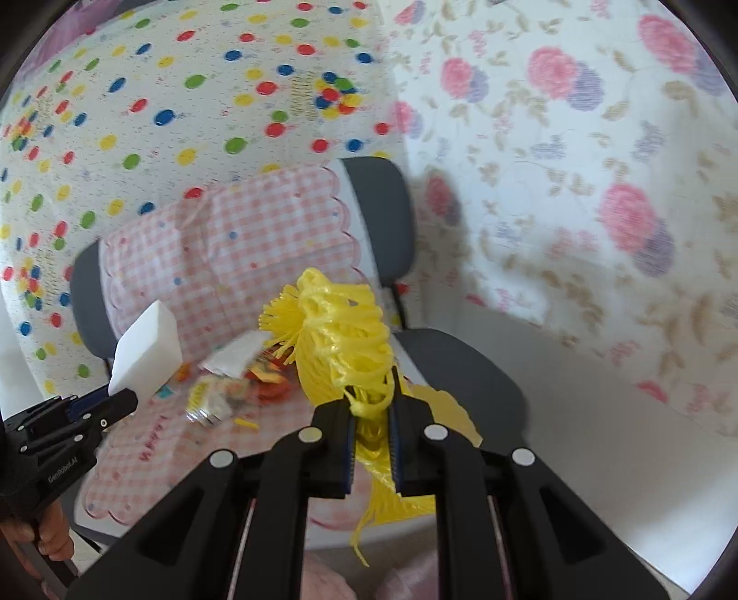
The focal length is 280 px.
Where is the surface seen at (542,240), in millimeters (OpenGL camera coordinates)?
(333, 137, -460)

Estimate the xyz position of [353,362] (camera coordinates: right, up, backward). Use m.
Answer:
(-0.005, -0.017, -0.096)

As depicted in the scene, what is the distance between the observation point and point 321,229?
508mm

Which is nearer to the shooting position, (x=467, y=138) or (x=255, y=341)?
(x=255, y=341)

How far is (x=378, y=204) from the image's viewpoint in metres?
0.52

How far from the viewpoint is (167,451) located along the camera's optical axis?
0.29m

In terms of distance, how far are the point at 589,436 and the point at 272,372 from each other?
64.2 cm

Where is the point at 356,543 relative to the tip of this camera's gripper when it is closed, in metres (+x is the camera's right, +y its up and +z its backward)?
(-0.013, -0.186, -0.077)

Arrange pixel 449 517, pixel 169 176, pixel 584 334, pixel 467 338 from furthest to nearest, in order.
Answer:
pixel 467 338
pixel 169 176
pixel 584 334
pixel 449 517

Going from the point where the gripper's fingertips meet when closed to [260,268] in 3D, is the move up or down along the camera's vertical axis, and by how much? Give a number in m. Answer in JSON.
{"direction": "up", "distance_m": 0.115}

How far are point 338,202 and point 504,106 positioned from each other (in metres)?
0.39

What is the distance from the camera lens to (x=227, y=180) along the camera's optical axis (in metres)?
0.57

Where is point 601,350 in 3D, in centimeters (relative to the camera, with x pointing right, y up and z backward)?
(42.7, -7.0, -38.8)

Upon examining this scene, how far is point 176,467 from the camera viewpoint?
260mm

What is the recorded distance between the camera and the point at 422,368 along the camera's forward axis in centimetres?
42.1

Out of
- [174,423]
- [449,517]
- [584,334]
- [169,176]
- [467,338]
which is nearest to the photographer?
[449,517]

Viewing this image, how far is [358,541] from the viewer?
21.2cm

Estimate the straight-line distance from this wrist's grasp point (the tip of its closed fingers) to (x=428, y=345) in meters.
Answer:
0.36

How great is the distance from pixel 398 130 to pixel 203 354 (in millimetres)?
779

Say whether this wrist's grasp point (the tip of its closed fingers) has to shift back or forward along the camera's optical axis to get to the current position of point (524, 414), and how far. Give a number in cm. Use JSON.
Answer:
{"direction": "forward", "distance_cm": 17.0}

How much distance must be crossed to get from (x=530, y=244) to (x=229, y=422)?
0.61 m

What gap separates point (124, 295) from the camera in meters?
0.43

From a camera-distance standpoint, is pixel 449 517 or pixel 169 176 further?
pixel 169 176

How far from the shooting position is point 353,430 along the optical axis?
8.4 cm

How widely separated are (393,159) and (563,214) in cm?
51.6

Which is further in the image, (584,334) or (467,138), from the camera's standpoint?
(467,138)

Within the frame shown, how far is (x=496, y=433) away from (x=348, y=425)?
0.896 feet
